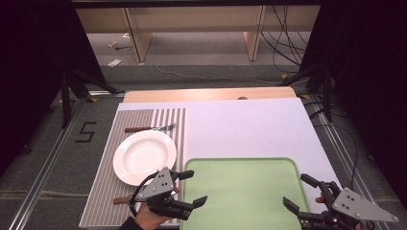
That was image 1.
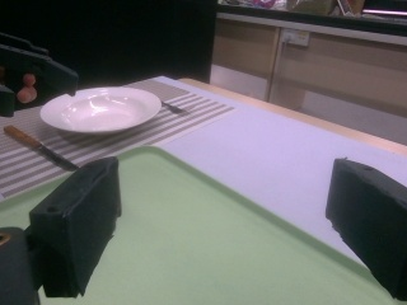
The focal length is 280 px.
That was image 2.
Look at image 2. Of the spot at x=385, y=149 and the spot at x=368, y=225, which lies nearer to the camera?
the spot at x=368, y=225
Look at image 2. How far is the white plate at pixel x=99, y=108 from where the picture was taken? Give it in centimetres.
around 55.1 centimeters
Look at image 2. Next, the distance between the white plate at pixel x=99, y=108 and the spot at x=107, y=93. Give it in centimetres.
around 4.1 centimeters
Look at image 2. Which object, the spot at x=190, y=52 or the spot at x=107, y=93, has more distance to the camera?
the spot at x=190, y=52
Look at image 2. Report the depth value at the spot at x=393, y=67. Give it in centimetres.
around 99.2 centimeters
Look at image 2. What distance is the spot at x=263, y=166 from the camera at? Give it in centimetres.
around 43.3 centimeters
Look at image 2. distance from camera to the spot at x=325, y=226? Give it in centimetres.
around 33.3 centimeters
